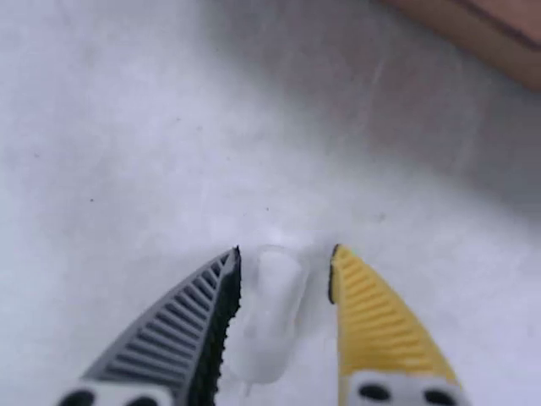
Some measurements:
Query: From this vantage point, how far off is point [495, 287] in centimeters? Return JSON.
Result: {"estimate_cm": 14.2}
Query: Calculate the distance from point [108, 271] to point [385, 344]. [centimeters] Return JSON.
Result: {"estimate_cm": 11.5}
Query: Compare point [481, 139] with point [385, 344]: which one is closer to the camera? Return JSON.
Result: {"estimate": "point [385, 344]"}
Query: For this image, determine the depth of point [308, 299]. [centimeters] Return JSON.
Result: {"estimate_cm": 15.1}
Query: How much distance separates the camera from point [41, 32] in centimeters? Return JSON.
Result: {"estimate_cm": 12.9}
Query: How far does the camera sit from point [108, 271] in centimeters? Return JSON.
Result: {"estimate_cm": 15.7}
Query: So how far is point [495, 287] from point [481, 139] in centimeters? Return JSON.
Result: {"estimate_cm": 5.6}
